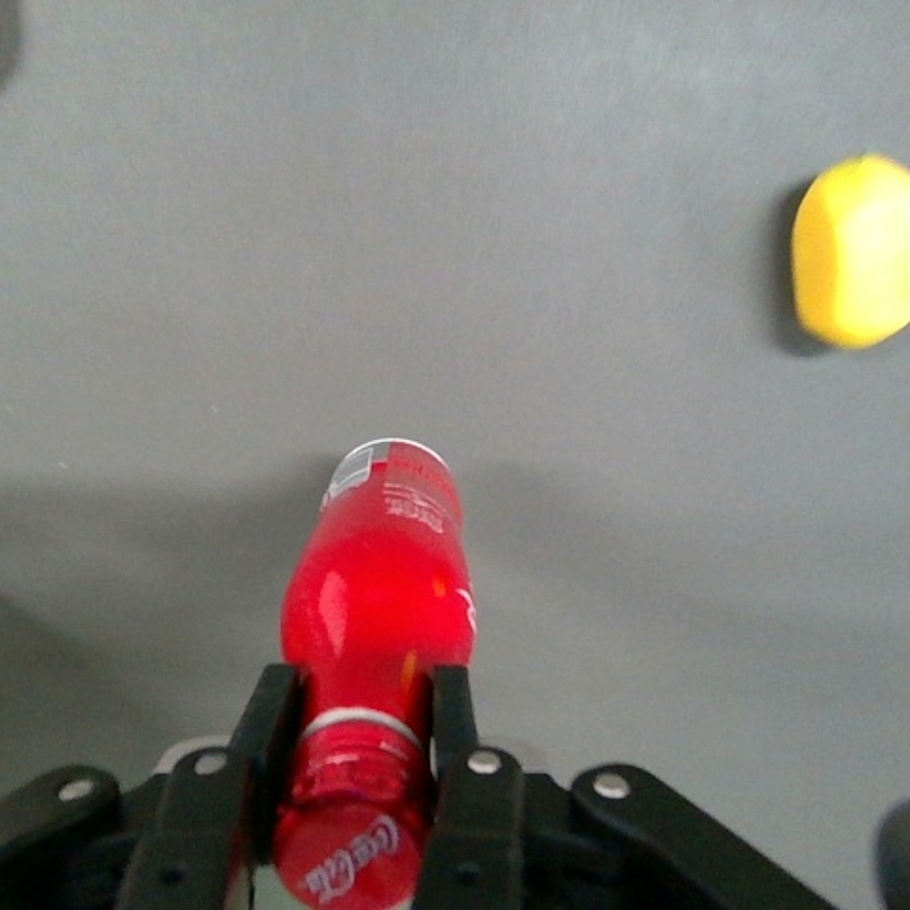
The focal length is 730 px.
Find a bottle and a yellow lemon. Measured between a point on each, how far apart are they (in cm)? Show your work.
Bottle: at (378, 605), depth ≈ 16.8 cm
Yellow lemon: at (861, 232), depth ≈ 31.2 cm
Offset across the image ≈ 24.2 cm
Depth offset = 31.2 − 16.8 = 14.4 cm
Straight-line distance = √(offset across the image² + depth offset²) = √(24.2² + 14.4²) = 28.2 cm
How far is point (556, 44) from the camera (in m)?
0.33
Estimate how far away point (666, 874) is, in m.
0.09
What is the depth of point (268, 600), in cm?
39.3
